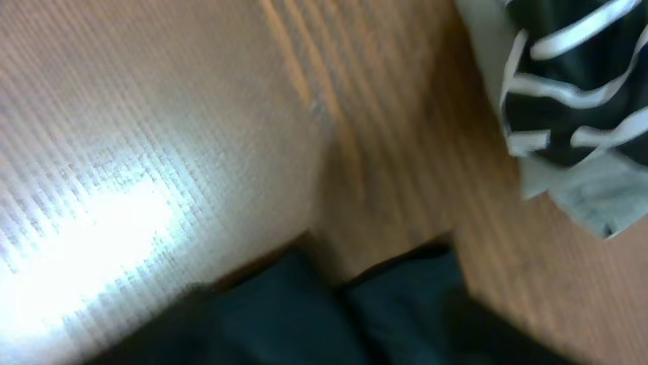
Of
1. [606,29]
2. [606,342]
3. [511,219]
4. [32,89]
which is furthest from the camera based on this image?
[606,342]

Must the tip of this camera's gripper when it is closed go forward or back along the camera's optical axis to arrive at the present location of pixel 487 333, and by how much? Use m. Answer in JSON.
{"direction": "back", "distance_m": 0.031}

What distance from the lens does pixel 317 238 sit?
7.49 inches

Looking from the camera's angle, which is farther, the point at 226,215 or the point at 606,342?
the point at 606,342

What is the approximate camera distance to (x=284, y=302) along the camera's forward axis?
0.606 ft

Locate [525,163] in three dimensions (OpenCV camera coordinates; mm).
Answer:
(114, -11, 187)

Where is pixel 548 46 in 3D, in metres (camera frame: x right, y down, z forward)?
(0.095, -0.059, 0.140)

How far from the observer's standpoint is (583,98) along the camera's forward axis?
0.143 m

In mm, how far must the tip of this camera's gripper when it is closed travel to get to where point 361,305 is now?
109

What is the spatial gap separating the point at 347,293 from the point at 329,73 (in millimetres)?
127

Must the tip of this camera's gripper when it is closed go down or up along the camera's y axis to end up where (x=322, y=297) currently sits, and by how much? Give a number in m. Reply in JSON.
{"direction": "down", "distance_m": 0.033}

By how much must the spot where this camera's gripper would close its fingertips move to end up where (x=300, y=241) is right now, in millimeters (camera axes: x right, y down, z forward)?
(-14, 0, 94)

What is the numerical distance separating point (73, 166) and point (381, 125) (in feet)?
0.538

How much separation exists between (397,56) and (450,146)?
61mm

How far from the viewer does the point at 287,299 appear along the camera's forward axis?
185 millimetres

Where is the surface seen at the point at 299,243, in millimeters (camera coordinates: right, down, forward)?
(-16, 35, 189)

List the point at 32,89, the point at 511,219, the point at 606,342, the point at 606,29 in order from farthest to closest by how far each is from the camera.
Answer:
the point at 606,342 > the point at 511,219 > the point at 32,89 > the point at 606,29

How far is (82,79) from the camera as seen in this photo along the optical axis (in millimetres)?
163

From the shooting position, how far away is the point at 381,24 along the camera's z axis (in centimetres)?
18.1

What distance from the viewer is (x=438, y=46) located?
0.612 feet

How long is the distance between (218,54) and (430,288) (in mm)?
182

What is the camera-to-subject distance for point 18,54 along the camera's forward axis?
0.517ft

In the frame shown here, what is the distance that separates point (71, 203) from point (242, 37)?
124 mm

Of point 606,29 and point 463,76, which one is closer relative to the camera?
point 606,29

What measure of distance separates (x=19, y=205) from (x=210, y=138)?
0.331ft

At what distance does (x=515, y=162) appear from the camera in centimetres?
20.3

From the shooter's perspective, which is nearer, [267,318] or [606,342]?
[267,318]
